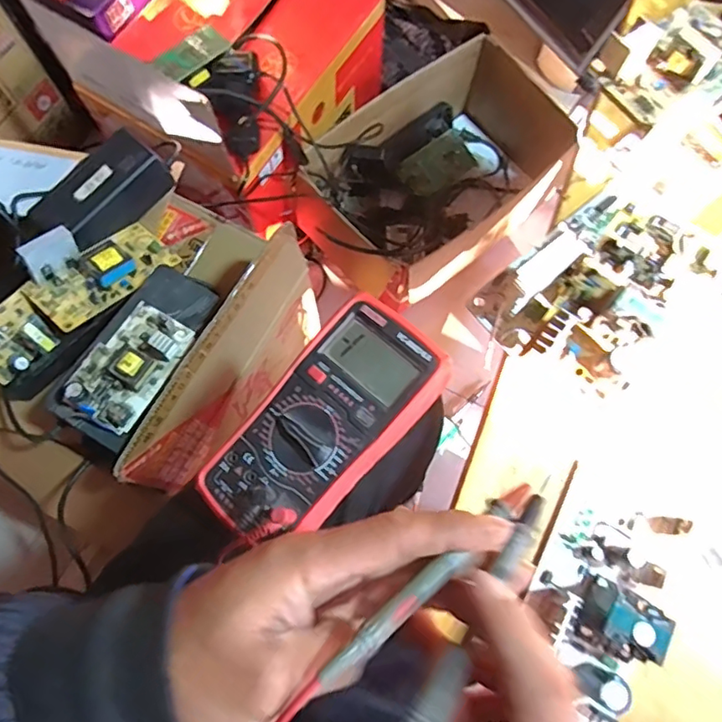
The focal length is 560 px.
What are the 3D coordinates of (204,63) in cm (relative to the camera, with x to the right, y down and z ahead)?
(-19.4, -37.1, 69.6)

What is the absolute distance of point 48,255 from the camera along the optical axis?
59.5cm

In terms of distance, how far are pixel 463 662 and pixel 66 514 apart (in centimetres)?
54.3

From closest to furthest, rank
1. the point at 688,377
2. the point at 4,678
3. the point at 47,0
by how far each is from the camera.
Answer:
the point at 4,678 → the point at 688,377 → the point at 47,0

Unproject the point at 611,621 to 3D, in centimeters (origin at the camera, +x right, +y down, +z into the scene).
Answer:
(13.5, 14.1, 30.2)

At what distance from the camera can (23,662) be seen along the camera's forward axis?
0.232m

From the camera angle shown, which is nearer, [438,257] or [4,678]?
[4,678]

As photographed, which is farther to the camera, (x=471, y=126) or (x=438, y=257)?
(x=471, y=126)

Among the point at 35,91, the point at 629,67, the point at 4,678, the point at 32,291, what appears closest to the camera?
the point at 4,678

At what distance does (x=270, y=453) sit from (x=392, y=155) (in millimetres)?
741

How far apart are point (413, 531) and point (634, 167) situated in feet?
1.129

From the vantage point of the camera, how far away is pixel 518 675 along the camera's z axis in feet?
0.650

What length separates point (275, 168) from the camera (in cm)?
82.5

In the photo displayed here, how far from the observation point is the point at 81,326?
608mm

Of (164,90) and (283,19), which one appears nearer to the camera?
(164,90)

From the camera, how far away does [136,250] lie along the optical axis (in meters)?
0.650

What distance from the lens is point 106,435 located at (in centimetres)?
54.7

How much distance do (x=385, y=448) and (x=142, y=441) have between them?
0.891 feet

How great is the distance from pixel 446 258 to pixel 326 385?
472mm

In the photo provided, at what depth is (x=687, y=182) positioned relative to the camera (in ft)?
1.387

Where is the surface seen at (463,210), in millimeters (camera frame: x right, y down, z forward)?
(173, -254, 946)

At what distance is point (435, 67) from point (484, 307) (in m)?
0.665

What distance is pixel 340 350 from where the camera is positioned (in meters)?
0.395
